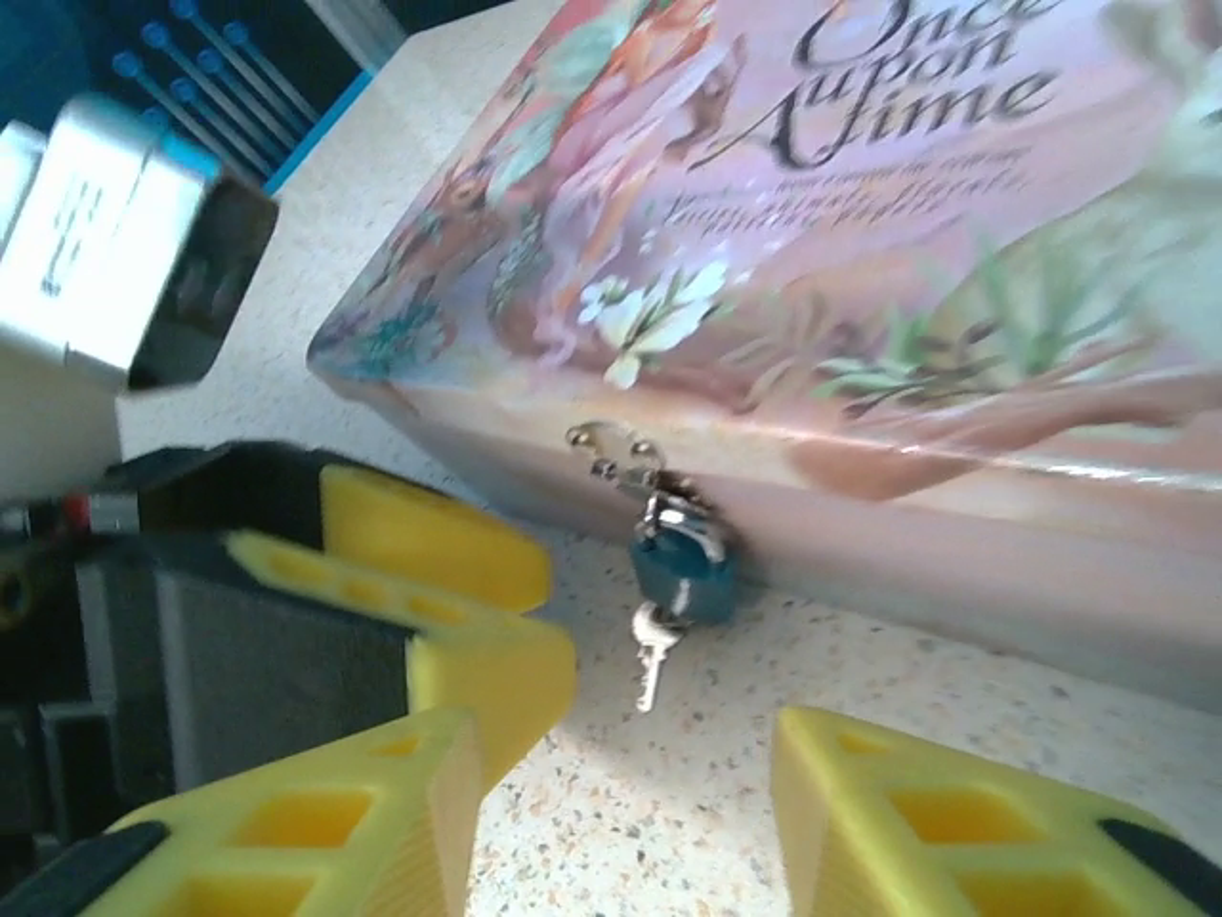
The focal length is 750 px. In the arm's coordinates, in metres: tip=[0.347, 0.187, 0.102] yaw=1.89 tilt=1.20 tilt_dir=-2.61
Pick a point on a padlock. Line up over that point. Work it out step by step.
Padlock: pixel (682, 570)
Going straight down, the gripper lands at: (650, 759)
Error right in the image: about -0.011 m (measured parallel to the ground, though from here the point appears right of the landing spot)
Error up in the image: about 0.053 m
Image right, in the arm's axes = (cos(yaw), sin(yaw)) = (cos(1.89), sin(1.89)) = (-0.314, 0.949)
Image up, in the arm's axes = (-sin(yaw), cos(yaw)) = (-0.949, -0.314)
Move = error right * image right + error up * image up = -0.011 * (-0.314, 0.949) + 0.053 * (-0.949, -0.314) = (-0.047, -0.027) m
Goal = tip + move = (0.347, 0.187) + (-0.047, -0.027) = (0.300, 0.160) m
Distance to move = sqrt((-0.047)^2 + (-0.027)^2) = 0.054 m
Lined up to begin with (within 0.02 m)? 0.054 >= 0.02, so no
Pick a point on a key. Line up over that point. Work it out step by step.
Key: pixel (652, 656)
Going straight down, the gripper lands at: (650, 759)
Error right in the image: about -0.039 m
Error up in the image: about 0.057 m
Image right, in the arm's axes = (cos(yaw), sin(yaw)) = (cos(1.89), sin(1.89)) = (-0.314, 0.949)
Image up, in the arm's axes = (-sin(yaw), cos(yaw)) = (-0.949, -0.314)
Move = error right * image right + error up * image up = -0.039 * (-0.314, 0.949) + 0.057 * (-0.949, -0.314) = (-0.042, -0.055) m
Goal = tip + move = (0.347, 0.187) + (-0.042, -0.055) = (0.305, 0.132) m
Distance to move = sqrt((-0.042)^2 + (-0.055)^2) = 0.069 m
Lined up to begin with (within 0.02 m)? 0.069 >= 0.02, so no
